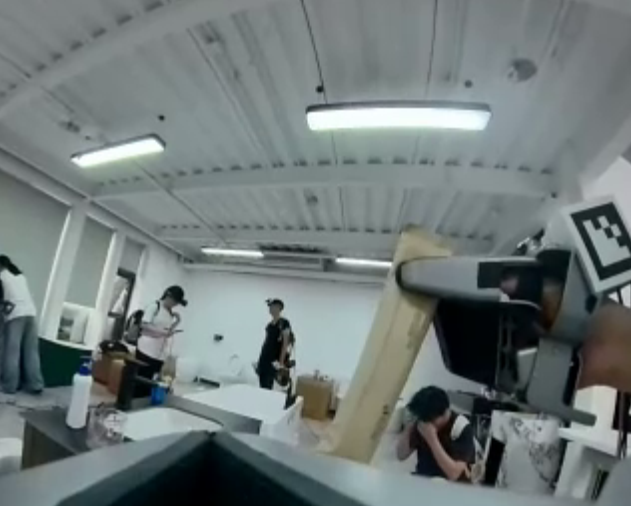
Between the point at column 132, row 31 and the point at column 38, row 195, the one more in the foreground is the point at column 132, row 31.
Between the point at column 202, row 183 and the point at column 374, row 235, the one more in the foreground is the point at column 202, row 183.
Between the point at column 70, row 235 and the point at column 108, row 247, the one more in the foreground is the point at column 70, row 235.
In this image, the depth of the point at column 294, row 227 is roughly 4.63 m.
The vector from the point at column 108, row 247 to the point at column 374, row 235 has a length of 4.15 m.
The distance of the point at column 294, row 227 from the point at column 132, row 31 is about 3.46 m.
